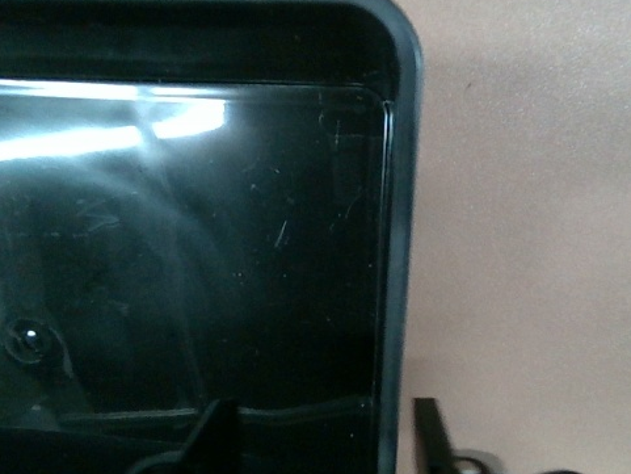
1. how far pixel [609, 193] from pixel [160, 0]
A: 292 mm
B: 162 mm
B
2. the camera and pixel [609, 193] more than 80 mm apart?
A: No
B: Yes
B
3. How far off is pixel [455, 218] from whoever took this picture?
A: 88 mm
B: 192 mm
C: 420 mm
D: 40 mm
B
4. What's the range from the camera to pixel [113, 382]?
A: 108 mm
B: 216 mm
B
5. What's the z-distance of pixel [626, 277] from the camera?
A: 286 mm
B: 184 mm
B
6. Please identify which of pixel [183, 168] and pixel [160, 0] is nearest the camera.
A: pixel [160, 0]
B: pixel [183, 168]
A
7. If I'm looking through this camera, how far away is pixel [446, 114]?
A: 89 mm
B: 43 mm
C: 21 mm
D: 184 mm
D
